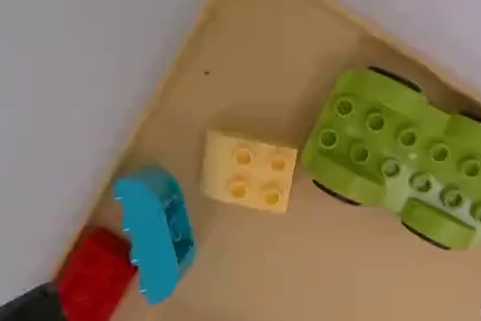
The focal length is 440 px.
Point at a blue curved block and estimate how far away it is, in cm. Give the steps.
Pixel: (157, 224)
Edges: (142, 169), (173, 291)
Span in pixels = √((173 - 142)² + (291 - 169)²) = 126 px
Actual span ≈ 6.4 cm
Depth = focal length × actual span / span in pixels = 440 × 6.4 / 126 = 22.3 cm
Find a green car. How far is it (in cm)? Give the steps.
Pixel: (445, 170)
Edges: (389, 210), (439, 110)
Span in pixels = √((439 - 389)² + (210 - 110)²) = 112 px
Actual span ≈ 5.3 cm
Depth = focal length × actual span / span in pixels = 440 × 5.3 / 112 = 20.8 cm
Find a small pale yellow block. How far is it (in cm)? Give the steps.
Pixel: (246, 171)
Edges: (204, 162), (291, 181)
Span in pixels = √((291 - 204)² + (181 - 162)²) = 89 px
Actual span ≈ 4.7 cm
Depth = focal length × actual span / span in pixels = 440 × 4.7 / 89 = 23.2 cm
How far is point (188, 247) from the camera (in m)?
0.235
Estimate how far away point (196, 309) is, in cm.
25.3
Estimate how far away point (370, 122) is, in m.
0.207
